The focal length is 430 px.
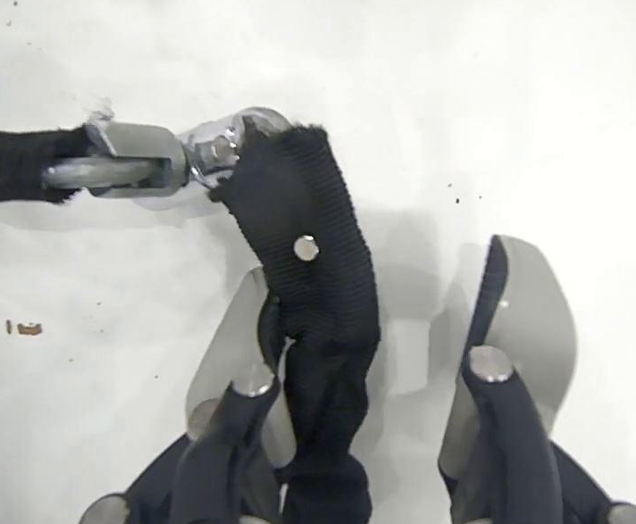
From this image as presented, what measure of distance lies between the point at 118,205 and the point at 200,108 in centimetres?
4.0

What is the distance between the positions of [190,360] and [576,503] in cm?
11.4

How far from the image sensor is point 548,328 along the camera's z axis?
0.249ft

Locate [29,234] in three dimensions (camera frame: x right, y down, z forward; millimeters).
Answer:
(-92, -8, 146)

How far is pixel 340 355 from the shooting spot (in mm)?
102

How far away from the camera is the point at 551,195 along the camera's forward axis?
133mm

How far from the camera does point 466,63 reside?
0.136m

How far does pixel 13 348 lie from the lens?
0.478 feet

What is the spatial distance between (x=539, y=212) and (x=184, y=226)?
0.378 feet

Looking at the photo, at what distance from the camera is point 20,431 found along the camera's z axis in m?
0.145

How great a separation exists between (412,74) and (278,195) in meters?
0.071

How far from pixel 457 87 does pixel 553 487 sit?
120mm

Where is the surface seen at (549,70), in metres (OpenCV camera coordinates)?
(0.075, -0.064, 0.134)

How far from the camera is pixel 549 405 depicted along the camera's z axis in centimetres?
7.9

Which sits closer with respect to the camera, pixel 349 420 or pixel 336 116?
pixel 349 420

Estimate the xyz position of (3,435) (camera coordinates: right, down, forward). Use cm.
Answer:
(-10.3, 5.6, 14.5)

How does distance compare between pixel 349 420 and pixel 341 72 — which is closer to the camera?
pixel 349 420

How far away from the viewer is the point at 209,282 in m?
0.141

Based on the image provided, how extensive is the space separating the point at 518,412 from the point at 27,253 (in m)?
0.151

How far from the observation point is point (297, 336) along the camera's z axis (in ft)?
0.342
